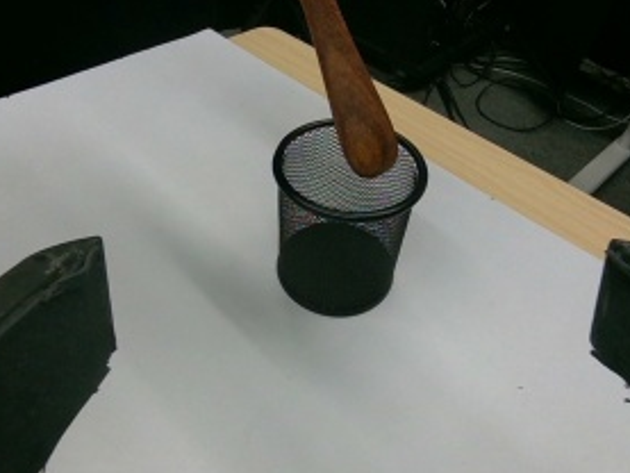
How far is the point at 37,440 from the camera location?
0.067 meters

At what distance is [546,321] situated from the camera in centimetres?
33.8

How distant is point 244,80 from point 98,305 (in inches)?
18.71

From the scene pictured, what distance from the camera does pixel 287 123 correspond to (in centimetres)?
47.4

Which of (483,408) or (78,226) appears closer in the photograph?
(483,408)

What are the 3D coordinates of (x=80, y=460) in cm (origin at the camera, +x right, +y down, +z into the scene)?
(-12.4, 11.8, 26.0)

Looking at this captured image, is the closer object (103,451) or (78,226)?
(103,451)

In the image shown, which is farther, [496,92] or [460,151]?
[496,92]

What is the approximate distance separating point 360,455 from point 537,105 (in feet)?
5.618

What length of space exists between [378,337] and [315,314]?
0.044 metres

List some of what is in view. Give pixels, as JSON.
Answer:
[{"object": "black mesh cup", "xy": [346, 228]}]

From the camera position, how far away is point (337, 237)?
0.275m

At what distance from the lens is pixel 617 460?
27.7 centimetres

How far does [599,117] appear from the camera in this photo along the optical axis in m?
1.677

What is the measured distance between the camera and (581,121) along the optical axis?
165.4cm

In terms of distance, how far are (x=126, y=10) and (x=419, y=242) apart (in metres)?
0.514

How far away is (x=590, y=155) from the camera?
153.5cm

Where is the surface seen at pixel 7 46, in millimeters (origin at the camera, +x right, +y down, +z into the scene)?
(-353, -218, 552)
